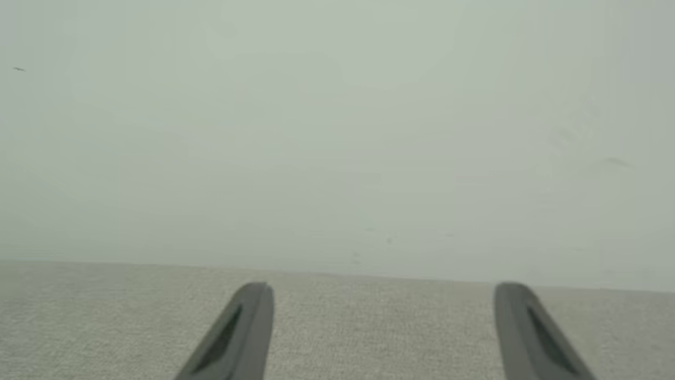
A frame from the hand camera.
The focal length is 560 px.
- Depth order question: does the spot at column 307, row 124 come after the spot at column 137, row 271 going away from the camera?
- Yes.
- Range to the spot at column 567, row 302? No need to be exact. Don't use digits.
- Forty-two centimetres.
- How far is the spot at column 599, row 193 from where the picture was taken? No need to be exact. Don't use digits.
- Fifty-six centimetres.
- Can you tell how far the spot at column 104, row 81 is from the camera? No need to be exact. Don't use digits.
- Sixty-four centimetres.
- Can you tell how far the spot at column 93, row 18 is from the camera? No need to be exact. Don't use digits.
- Sixty-two centimetres.
